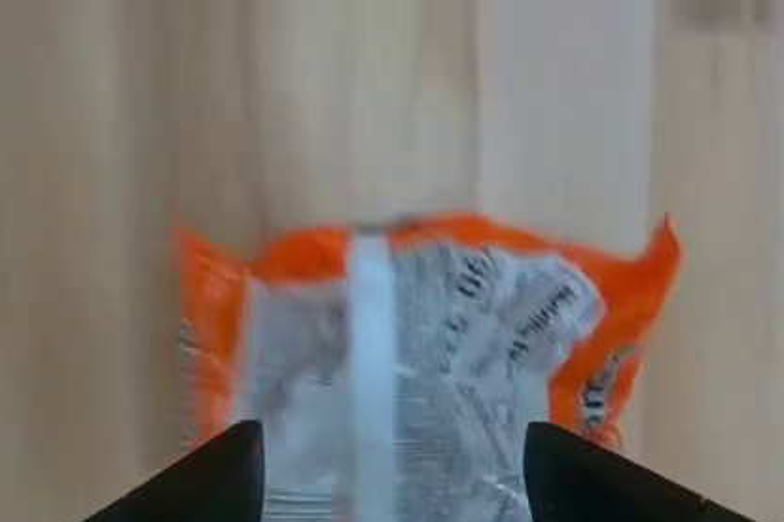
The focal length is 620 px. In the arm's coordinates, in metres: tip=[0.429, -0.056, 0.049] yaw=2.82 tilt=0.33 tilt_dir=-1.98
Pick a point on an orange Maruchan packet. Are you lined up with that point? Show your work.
Orange Maruchan packet: pixel (430, 331)
Where the gripper would land: (387, 429)
Gap right in the image ≈ 0.009 m
Gap up in the image ≈ 0.021 m
Image right, in the arm's axes = (cos(yaw), sin(yaw)) = (cos(2.82), sin(2.82)) = (-0.949, 0.316)
Image up, in the arm's axes = (-sin(yaw), cos(yaw)) = (-0.316, -0.949)
Move = gap right * image right + gap up * image up = 0.009 * (-0.949, 0.316) + 0.021 * (-0.316, -0.949) = (-0.015, -0.017) m
New position = tip + move = (0.429, -0.056) + (-0.015, -0.017) = (0.414, -0.073) m
Distance to move = sqrt((-0.015)^2 + (-0.017)^2) = 0.023 m
Lined up (within 0.02 m)? 0.023 >= 0.02, so no
